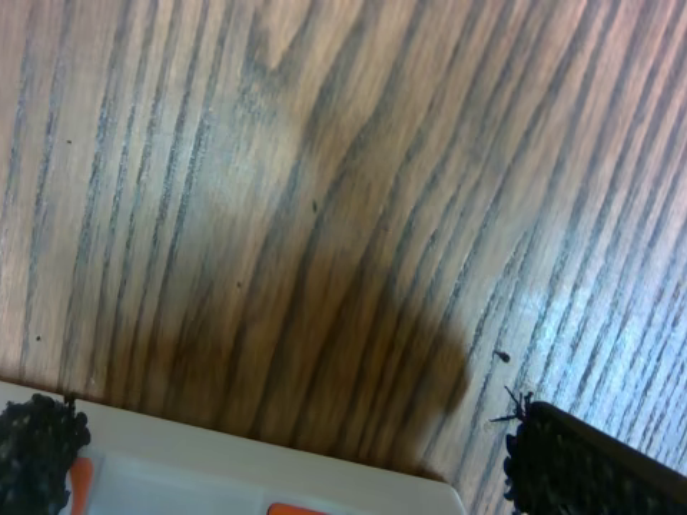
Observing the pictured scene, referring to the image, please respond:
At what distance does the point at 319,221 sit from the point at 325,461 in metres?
0.058

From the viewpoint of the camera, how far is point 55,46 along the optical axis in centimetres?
9.8

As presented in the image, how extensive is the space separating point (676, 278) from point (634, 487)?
0.064 metres

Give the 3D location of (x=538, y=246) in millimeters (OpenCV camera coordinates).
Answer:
(44, -3, 111)

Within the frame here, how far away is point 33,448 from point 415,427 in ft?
0.273

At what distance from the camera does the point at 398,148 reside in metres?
0.106

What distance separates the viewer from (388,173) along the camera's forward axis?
106 mm

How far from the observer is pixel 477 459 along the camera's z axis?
0.391 feet

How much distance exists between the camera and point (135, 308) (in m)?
0.108

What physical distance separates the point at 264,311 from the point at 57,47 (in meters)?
0.076

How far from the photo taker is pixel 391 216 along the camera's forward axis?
0.354 feet

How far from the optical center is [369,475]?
111 millimetres

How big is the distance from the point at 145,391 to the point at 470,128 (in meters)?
0.099

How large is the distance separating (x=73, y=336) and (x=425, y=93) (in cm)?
10.1

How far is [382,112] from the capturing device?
0.341 feet

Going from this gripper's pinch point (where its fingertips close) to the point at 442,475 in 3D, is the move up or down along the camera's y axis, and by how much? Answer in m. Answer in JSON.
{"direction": "down", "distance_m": 0.020}

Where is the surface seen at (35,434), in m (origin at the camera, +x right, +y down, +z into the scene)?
(-0.055, 0.032, 0.077)

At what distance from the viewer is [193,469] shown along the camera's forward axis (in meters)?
0.098

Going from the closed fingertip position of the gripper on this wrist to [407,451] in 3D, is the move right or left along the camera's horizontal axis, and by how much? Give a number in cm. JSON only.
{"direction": "right", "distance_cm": 2.6}

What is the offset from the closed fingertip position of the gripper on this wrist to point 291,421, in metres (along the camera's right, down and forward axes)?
(-0.003, 0.006, 0.020)

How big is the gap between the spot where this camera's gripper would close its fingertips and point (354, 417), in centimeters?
2.5

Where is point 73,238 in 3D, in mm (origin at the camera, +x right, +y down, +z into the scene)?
(-65, -5, 105)
